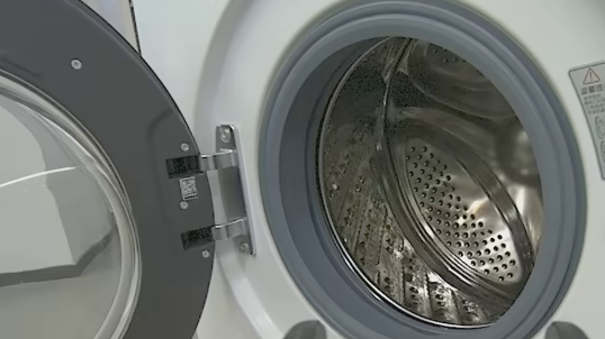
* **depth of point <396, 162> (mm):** 942
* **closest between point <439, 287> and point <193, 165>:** point <193, 165>
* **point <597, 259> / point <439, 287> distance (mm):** 496
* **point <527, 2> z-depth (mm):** 402
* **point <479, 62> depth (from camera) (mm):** 428
